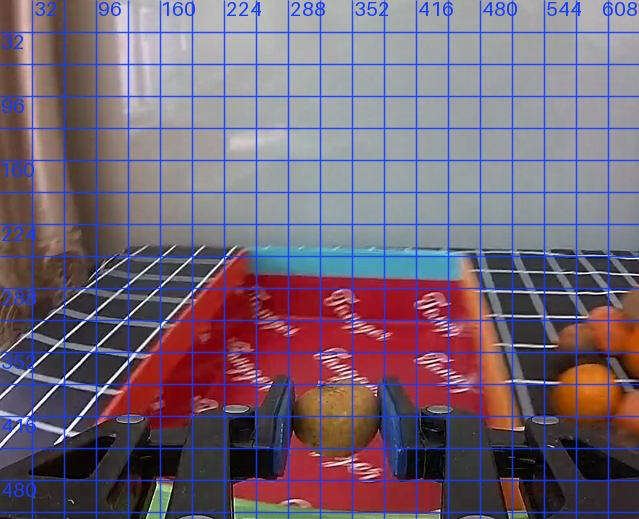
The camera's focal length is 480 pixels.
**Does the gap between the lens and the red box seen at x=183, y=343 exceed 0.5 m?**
no

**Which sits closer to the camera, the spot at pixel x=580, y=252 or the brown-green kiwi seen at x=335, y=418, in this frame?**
Should be the brown-green kiwi seen at x=335, y=418.

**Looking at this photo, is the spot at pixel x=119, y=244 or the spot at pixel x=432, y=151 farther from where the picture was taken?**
The spot at pixel x=119, y=244 lies farther out.

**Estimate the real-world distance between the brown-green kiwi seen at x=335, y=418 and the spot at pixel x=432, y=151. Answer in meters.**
approx 0.454 m

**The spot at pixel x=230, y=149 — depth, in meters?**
The spot at pixel x=230, y=149 sits about 0.565 m away.

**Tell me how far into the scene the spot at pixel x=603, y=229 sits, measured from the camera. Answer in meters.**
It's 0.512 m away.

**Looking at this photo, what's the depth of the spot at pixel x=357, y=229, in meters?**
The camera is 0.570 m from the spot at pixel x=357, y=229.

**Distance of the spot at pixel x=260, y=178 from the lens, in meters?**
The depth is 0.570 m.

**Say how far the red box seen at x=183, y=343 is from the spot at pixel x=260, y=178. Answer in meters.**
Roughly 0.340 m.

